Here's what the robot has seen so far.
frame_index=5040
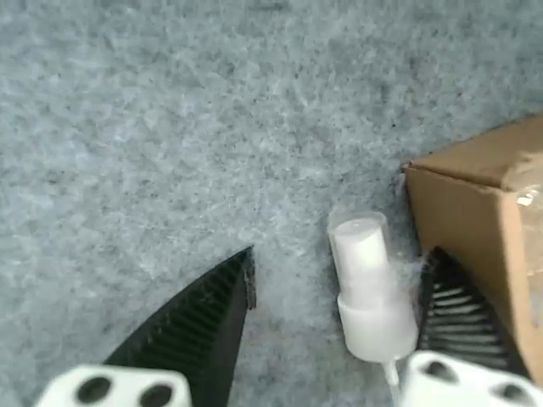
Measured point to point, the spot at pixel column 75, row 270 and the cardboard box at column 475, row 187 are 11 cm apart.
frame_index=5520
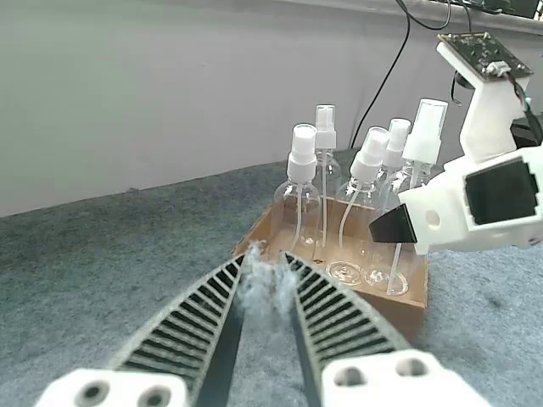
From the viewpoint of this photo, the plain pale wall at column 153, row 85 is 50 cm away.
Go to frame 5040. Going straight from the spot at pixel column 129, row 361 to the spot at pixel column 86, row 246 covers 4 cm.
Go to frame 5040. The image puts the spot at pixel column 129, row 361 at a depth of 8 cm.
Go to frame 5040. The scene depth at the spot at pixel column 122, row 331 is 12 cm.
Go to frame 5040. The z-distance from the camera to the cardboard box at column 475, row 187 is 10 cm.
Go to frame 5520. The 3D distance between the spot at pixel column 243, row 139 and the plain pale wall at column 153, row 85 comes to 17 cm.
